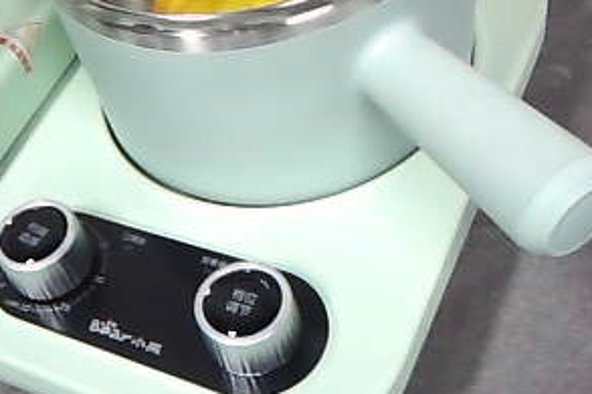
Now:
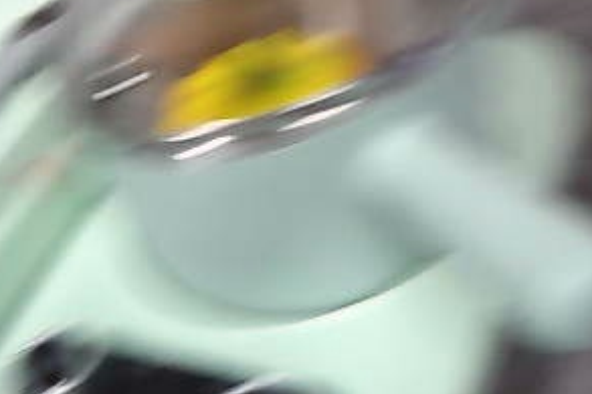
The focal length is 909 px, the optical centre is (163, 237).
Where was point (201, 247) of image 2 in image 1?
[183, 134]
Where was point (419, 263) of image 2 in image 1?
[390, 163]
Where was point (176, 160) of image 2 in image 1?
[171, 46]
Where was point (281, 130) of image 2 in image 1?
[281, 24]
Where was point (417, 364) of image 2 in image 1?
[384, 260]
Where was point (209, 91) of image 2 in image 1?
out of view
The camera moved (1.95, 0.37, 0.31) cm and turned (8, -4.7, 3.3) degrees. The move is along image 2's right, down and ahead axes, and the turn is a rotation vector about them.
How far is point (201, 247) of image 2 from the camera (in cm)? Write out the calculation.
Same point in image 1: (183, 134)
Lens distortion: small
With the camera's turn undone = (183, 134) rotated by (-8, 4.7, -3.3) degrees = (255, 258)
Parallax in x = 255 - 201 = 54 px
Pixels from centre = 255 - 163 = 92 px
Depth = (focal length * move right - pixels from centre * move ahead) / parallax = (909 * 1.95 - 92 * 0.31) / 54 = (1772.55 - 28.52) / 54 = 1744.03 / 54 = 32.3 cm
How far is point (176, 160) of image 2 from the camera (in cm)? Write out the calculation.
Same point in image 1: (171, 46)
Lens distortion: small
With the camera's turn undone = (171, 46) rotated by (-8, 4.7, -3.3) degrees = (238, 173)
Parallax in x = 238 - 176 = 62 px
Pixels from centre = 238 - 163 = 75 px
Depth = (focal length * move right - pixels from centre * move ahead) / parallax = (909 * 1.95 - 75 * 0.31) / 62 = (1772.55 - 23.25) / 62 = 1749.3 / 62 = 28.2 cm
